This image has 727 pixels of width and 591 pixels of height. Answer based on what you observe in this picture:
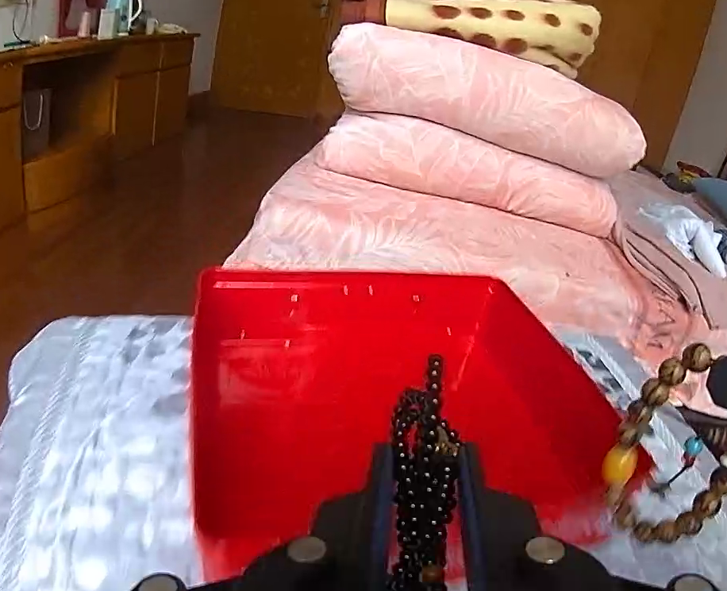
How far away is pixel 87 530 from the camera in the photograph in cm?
21.5

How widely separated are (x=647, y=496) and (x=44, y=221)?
1938 mm

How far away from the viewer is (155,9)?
255.1 cm

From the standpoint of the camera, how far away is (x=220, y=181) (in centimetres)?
216.8

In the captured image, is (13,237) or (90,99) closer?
(13,237)

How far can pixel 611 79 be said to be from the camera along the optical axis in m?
2.881

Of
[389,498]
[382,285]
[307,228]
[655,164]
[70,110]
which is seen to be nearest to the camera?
[389,498]

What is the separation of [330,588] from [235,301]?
30.7 cm

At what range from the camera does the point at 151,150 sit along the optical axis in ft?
7.949

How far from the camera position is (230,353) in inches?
14.41

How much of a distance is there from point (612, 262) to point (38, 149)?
1.891 m

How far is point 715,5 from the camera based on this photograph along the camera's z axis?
2.403 m

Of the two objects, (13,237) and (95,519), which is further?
(13,237)

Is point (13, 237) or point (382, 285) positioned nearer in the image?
point (382, 285)

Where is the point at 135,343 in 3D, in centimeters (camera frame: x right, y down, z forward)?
(-18.2, 3.4, 35.6)

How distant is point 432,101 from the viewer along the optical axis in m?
0.856

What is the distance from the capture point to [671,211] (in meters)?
1.064

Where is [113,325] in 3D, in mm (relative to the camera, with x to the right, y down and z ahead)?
(-209, 20, 369)

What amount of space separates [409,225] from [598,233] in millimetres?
440

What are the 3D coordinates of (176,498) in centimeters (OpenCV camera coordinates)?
(-11.0, 11.2, 24.9)

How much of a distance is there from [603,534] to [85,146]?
6.761 ft

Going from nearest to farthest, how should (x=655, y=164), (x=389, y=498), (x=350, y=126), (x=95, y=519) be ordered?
1. (x=389, y=498)
2. (x=95, y=519)
3. (x=350, y=126)
4. (x=655, y=164)

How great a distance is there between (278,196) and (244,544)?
28.25 inches
